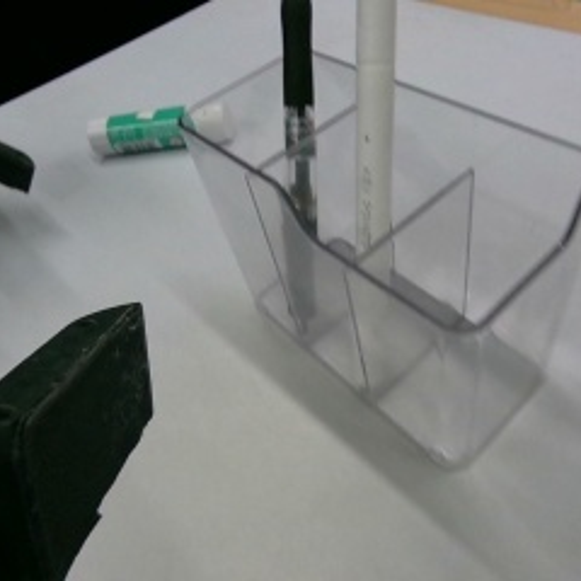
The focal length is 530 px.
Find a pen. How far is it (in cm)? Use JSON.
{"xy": [301, 177], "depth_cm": 18.4}
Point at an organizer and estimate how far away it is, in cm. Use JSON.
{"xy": [429, 330], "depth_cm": 13.0}
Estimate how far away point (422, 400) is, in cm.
16.3
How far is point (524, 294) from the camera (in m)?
0.131
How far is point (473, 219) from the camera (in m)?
0.187
